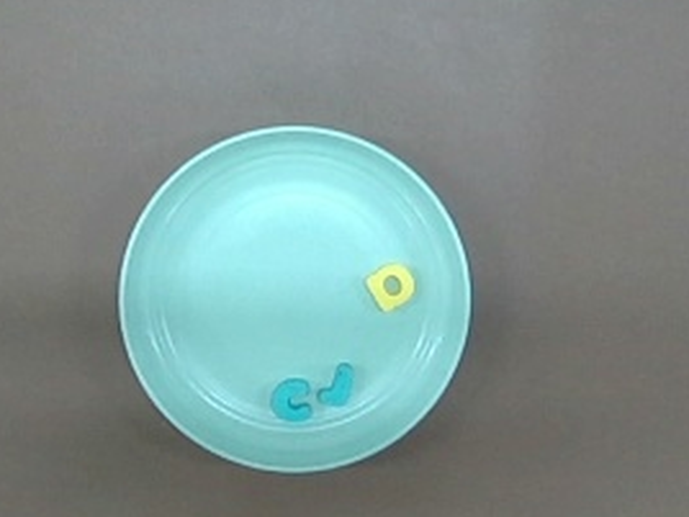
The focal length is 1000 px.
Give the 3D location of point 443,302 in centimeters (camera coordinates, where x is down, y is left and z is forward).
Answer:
(2.5, -5.6, 58.0)

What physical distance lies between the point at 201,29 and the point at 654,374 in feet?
1.11

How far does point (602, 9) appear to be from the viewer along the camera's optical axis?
57.9cm

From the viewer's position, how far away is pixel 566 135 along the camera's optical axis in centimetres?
58.7

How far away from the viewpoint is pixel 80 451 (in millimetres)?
594

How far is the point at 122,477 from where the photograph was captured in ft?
1.96

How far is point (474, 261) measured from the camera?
0.59 m

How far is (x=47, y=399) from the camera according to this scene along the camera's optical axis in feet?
1.93

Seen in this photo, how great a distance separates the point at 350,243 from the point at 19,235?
194 millimetres

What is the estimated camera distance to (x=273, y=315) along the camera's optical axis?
0.58m

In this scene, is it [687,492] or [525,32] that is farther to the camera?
[687,492]

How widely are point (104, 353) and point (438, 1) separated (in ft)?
0.93

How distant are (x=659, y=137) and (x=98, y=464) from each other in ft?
1.26

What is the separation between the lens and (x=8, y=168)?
570 millimetres

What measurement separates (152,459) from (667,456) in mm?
311

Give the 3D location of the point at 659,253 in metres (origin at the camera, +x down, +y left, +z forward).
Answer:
(-0.003, -0.186, 0.600)

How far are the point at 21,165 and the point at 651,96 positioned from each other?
1.213 feet

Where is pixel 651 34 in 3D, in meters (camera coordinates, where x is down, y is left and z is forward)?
(-0.130, -0.178, 0.583)

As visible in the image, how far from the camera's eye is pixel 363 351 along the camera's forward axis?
590 millimetres
